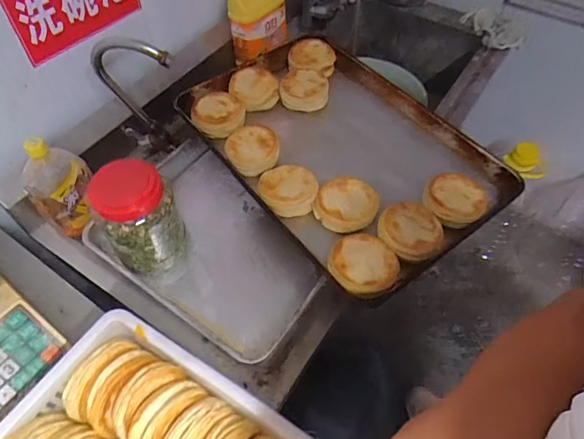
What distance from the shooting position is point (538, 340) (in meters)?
0.41

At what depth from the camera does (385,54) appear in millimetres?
1441

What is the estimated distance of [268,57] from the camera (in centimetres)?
100.5

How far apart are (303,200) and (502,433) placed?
489 millimetres

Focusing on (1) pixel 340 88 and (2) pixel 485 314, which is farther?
(2) pixel 485 314

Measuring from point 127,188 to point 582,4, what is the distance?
1.36 m

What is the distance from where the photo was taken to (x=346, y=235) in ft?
2.52

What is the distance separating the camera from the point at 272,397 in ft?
2.14

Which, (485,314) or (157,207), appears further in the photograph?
(485,314)

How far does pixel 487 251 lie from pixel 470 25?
2.858ft

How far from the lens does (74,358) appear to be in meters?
0.54

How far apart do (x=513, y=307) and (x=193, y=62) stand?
1.47 metres

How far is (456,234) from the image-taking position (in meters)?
0.78

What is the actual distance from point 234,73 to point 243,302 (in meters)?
0.50

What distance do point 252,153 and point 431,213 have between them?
34.9 centimetres

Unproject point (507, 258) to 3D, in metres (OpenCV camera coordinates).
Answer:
(0.889, 0.162, 1.796)

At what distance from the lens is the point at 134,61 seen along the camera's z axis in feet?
2.82

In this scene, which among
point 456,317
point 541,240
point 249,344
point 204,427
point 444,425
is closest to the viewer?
point 444,425

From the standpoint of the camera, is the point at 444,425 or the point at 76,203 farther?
the point at 76,203

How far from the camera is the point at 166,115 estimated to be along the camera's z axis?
3.130ft

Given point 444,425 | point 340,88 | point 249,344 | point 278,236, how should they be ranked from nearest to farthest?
point 444,425
point 249,344
point 278,236
point 340,88

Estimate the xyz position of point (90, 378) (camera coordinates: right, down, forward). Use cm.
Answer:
(-24.8, 19.5, 53.4)

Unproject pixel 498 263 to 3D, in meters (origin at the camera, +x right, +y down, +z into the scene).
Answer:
(0.846, 0.182, 1.778)
